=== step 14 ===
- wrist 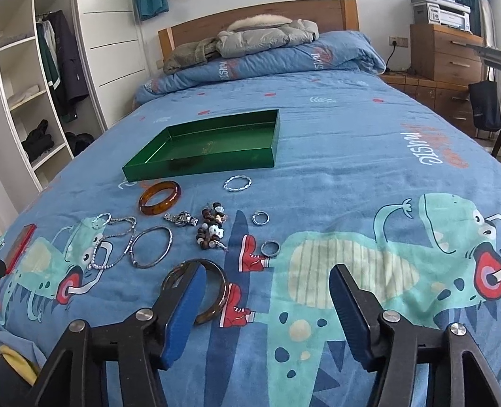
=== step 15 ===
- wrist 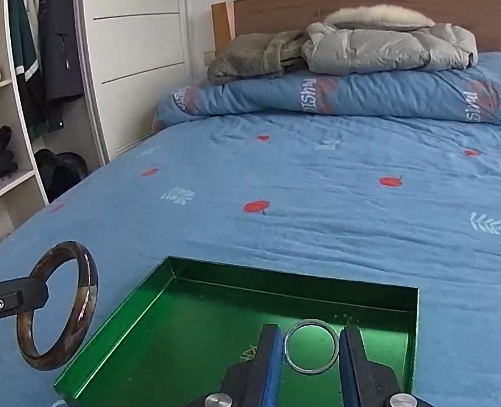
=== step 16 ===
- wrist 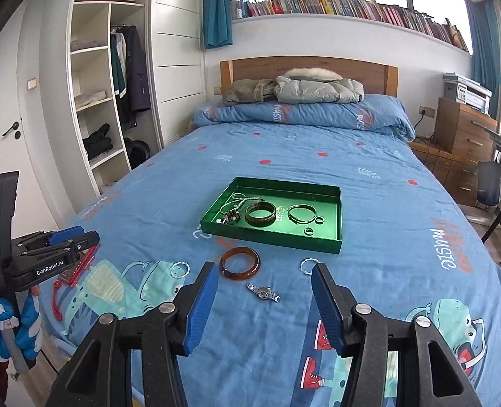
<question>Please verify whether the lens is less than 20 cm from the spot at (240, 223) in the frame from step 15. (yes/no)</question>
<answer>no</answer>
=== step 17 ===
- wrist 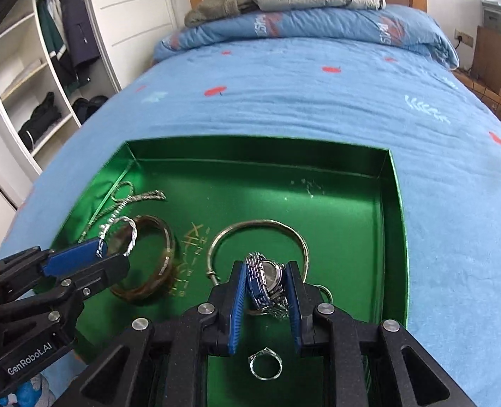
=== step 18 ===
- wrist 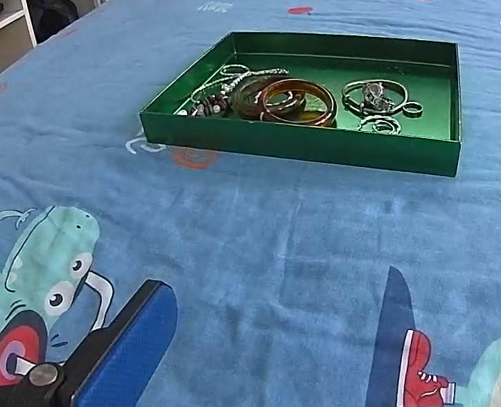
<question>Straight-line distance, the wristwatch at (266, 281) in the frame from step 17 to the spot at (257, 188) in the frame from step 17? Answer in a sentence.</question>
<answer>The estimated distance from the spot at (257, 188) in the frame from step 17 to the wristwatch at (266, 281) in the frame from step 17 is 9.6 cm.</answer>
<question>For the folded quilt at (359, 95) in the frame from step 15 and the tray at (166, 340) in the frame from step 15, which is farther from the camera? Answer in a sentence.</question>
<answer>Looking at the folded quilt at (359, 95) in the frame from step 15 and the tray at (166, 340) in the frame from step 15, the one further back is the folded quilt.</answer>
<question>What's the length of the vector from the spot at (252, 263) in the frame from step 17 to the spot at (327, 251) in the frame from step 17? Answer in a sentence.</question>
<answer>The direct distance between the spot at (252, 263) in the frame from step 17 and the spot at (327, 251) in the frame from step 17 works out to 5.7 cm.</answer>
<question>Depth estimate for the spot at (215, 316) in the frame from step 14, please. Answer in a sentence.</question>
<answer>The photo places the spot at (215, 316) in the frame from step 14 at a depth of 20.7 cm.</answer>
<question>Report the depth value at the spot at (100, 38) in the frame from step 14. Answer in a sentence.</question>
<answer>Looking through the camera, the spot at (100, 38) in the frame from step 14 is about 119.9 cm away.</answer>
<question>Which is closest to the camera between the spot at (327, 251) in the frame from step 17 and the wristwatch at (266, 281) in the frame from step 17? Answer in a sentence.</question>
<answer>Of the two, the spot at (327, 251) in the frame from step 17 and the wristwatch at (266, 281) in the frame from step 17, the one nearest the camera is the wristwatch at (266, 281) in the frame from step 17.</answer>
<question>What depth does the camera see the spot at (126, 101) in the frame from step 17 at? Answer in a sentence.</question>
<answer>The spot at (126, 101) in the frame from step 17 lies at roughly 50.7 cm from the camera.</answer>
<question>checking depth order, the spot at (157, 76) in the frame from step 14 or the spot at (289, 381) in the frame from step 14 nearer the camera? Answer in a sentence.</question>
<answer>Looking at the spot at (157, 76) in the frame from step 14 and the spot at (289, 381) in the frame from step 14, the camera sits closer to the spot at (289, 381) in the frame from step 14.</answer>
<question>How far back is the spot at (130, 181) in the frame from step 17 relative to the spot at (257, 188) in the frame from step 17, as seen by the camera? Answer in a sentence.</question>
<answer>With the spot at (257, 188) in the frame from step 17 set to zero depth, the spot at (130, 181) in the frame from step 17 sits at 4.8 cm.</answer>
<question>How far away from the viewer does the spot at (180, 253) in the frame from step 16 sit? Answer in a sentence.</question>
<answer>The camera depth at the spot at (180, 253) in the frame from step 16 is 42.6 cm.</answer>
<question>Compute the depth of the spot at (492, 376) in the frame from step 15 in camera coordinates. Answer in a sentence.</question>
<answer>In camera coordinates, the spot at (492, 376) in the frame from step 15 has a depth of 22.5 cm.</answer>
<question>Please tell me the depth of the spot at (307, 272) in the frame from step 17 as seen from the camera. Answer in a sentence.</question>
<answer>From the lens, the spot at (307, 272) in the frame from step 17 is about 13.3 cm away.</answer>
